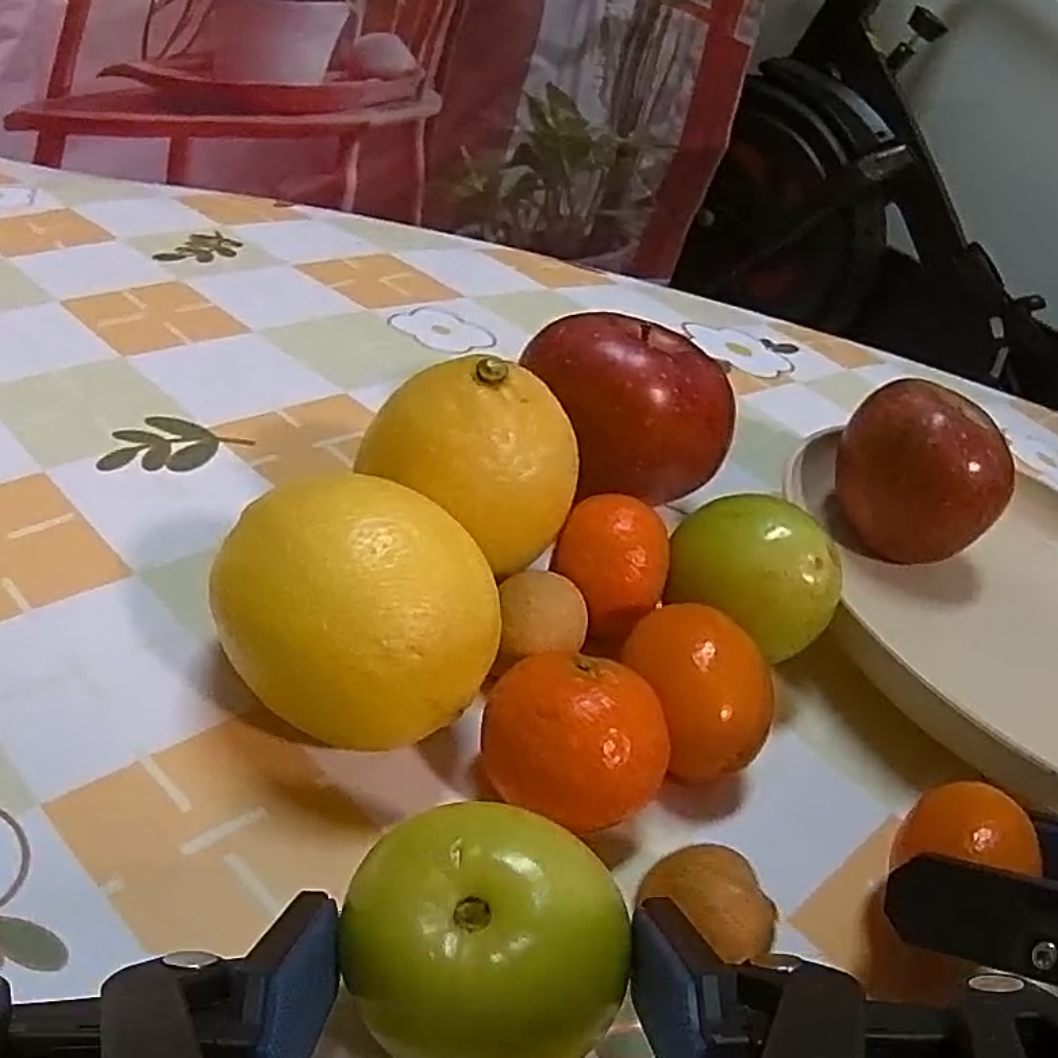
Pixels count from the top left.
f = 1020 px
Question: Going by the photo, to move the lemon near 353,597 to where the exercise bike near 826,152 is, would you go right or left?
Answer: Right

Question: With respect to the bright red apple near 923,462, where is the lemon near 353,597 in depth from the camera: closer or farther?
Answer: Closer

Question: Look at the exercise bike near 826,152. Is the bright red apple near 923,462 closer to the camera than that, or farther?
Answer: Closer

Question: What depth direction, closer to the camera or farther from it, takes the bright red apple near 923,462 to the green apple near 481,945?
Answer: Closer

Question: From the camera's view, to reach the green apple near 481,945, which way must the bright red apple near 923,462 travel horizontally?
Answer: Left

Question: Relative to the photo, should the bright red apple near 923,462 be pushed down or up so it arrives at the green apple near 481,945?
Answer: Down

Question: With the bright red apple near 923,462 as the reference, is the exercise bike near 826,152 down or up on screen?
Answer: Up

